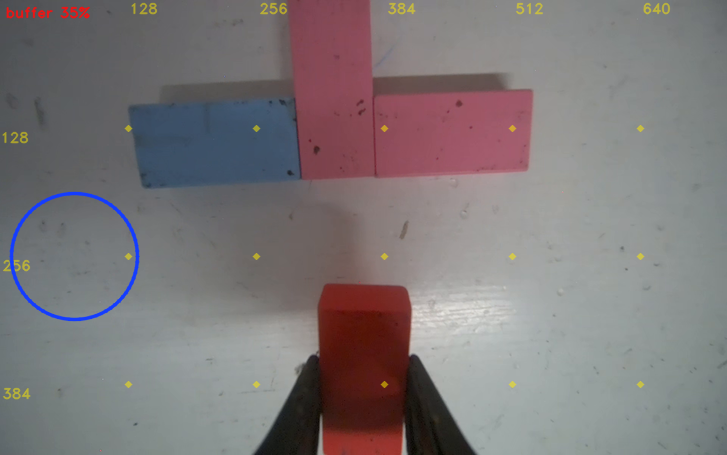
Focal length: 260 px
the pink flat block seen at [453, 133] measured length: 6 cm
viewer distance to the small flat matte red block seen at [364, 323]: 8 cm
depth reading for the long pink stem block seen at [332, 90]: 9 cm
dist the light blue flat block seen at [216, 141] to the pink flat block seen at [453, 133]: 9 cm
